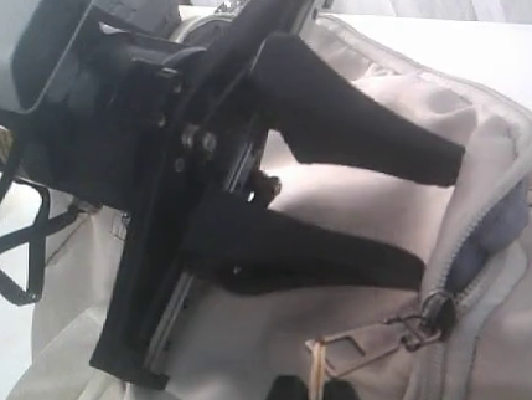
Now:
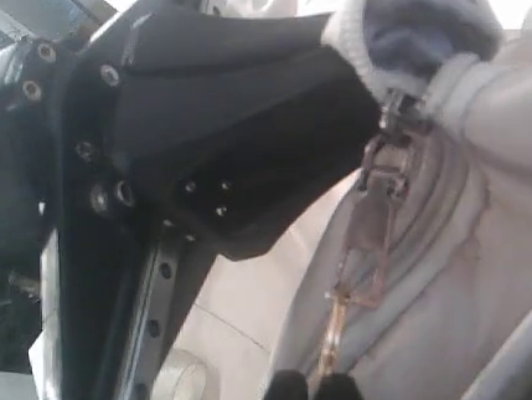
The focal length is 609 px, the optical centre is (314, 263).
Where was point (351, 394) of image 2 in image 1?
on the gripper
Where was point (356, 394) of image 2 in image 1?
on the gripper
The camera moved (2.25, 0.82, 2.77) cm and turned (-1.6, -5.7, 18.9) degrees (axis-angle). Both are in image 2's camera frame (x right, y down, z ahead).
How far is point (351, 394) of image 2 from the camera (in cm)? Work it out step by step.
Same point in image 1: it moves with the camera, so can't triangulate
Depth: about 10.8 cm
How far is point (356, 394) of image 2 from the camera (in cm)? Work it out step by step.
Same point in image 1: it moves with the camera, so can't triangulate
Depth: about 10.8 cm
